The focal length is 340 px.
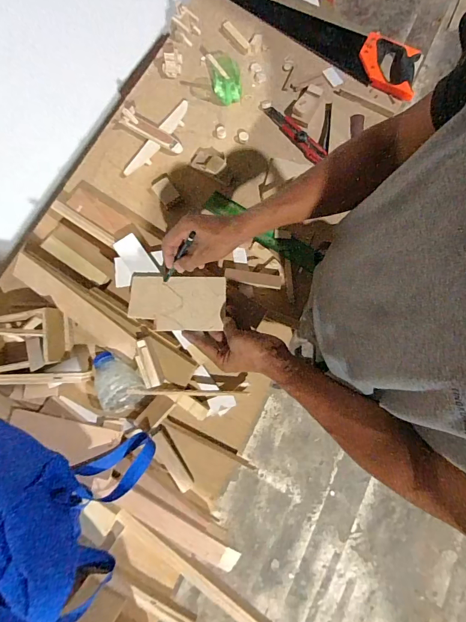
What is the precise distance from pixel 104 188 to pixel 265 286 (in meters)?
0.38

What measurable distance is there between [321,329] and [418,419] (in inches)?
7.26

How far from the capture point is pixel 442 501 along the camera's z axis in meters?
0.33

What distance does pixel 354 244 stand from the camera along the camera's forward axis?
383mm

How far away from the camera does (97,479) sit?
1.932 ft

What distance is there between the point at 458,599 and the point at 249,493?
0.84m

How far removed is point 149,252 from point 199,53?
476mm

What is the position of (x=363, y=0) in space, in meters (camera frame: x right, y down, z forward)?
(0.674, -1.623, 1.534)

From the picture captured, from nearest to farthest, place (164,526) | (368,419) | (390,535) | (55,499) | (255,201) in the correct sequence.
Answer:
1. (368,419)
2. (55,499)
3. (164,526)
4. (255,201)
5. (390,535)

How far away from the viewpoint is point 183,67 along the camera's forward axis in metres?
0.70

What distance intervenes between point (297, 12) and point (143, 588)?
1.14m

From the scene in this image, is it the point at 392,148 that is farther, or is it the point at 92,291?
the point at 92,291

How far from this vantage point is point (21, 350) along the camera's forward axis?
2.110 feet

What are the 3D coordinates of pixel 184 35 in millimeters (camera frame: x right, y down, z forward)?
(-104, -595, 685)

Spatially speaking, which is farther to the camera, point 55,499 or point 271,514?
point 271,514

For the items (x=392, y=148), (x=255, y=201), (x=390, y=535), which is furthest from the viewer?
(x=390, y=535)

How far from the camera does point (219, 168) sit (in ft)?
2.06

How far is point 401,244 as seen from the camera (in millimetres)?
298

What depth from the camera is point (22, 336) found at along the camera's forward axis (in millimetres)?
637

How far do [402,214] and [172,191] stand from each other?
1.553ft

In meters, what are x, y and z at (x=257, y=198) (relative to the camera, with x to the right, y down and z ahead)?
(0.050, -0.227, 0.652)

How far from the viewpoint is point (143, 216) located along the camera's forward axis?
673mm

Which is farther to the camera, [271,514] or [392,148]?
[271,514]
